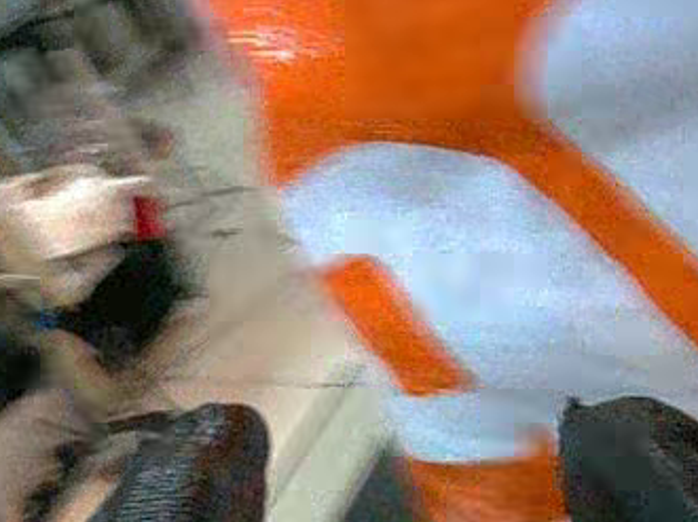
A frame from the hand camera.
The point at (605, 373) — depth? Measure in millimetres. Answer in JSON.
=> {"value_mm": 252}
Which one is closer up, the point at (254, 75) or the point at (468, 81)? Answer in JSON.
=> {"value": "point at (468, 81)"}
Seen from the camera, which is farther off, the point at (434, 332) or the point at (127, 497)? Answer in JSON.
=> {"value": "point at (434, 332)"}
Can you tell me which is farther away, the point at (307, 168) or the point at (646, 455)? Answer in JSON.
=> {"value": "point at (307, 168)"}
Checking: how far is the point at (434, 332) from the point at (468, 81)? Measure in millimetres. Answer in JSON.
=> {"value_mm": 97}
